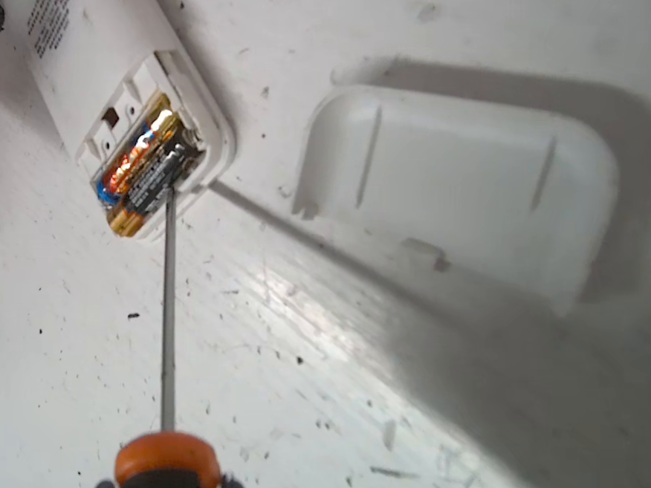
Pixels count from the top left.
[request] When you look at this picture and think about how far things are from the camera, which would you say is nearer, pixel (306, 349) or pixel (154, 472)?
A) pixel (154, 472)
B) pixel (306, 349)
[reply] A) pixel (154, 472)
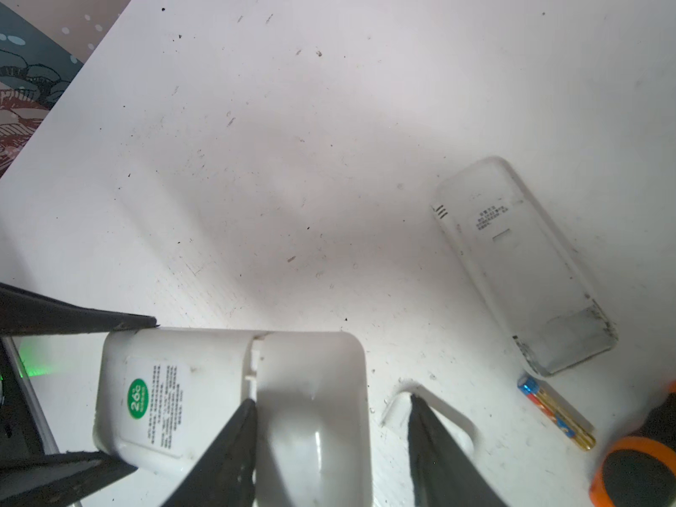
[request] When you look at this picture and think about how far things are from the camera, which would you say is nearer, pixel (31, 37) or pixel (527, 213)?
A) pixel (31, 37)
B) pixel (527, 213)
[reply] B) pixel (527, 213)
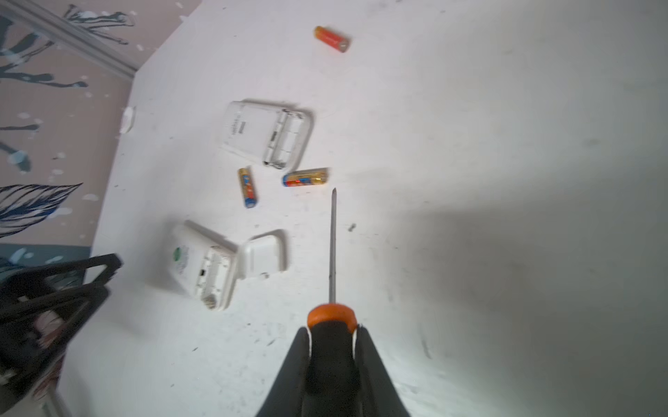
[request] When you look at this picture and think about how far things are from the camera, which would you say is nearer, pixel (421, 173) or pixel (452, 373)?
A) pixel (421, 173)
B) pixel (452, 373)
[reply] B) pixel (452, 373)
